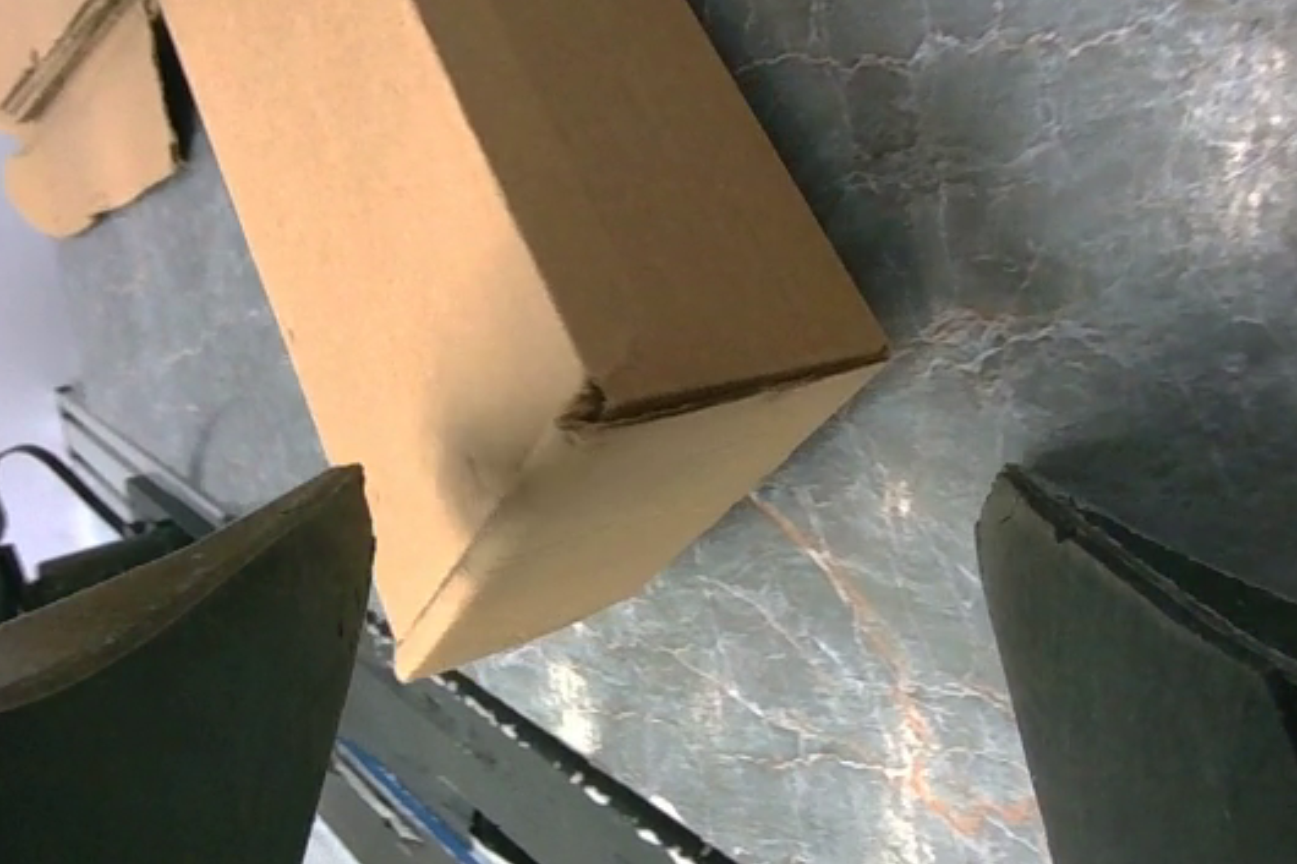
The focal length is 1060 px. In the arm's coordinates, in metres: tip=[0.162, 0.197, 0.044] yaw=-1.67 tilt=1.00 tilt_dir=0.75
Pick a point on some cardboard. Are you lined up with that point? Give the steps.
Cardboard: pixel (578, 326)
Going straight down, the gripper lands at: (673, 486)
Offset right in the image ≈ 0.004 m
Offset up in the image ≈ 0.027 m
Image right, in the arm's axes = (cos(yaw), sin(yaw)) = (cos(-1.67), sin(-1.67)) = (-0.099, -0.995)
Image up, in the arm's axes = (-sin(yaw), cos(yaw)) = (0.995, -0.099)
Move = offset right × image right + offset up × image up = 0.004 × (-0.099, -0.995) + 0.027 × (0.995, -0.099) = (0.026, -0.007) m
Target = tip + move = (0.162, 0.197) + (0.026, -0.007) = (0.188, 0.190) m
Distance to move = √(0.026² + (-0.007)²) = 0.027 m
Lined up (within 0.02 m)? 0.027 ≥ 0.02, so no
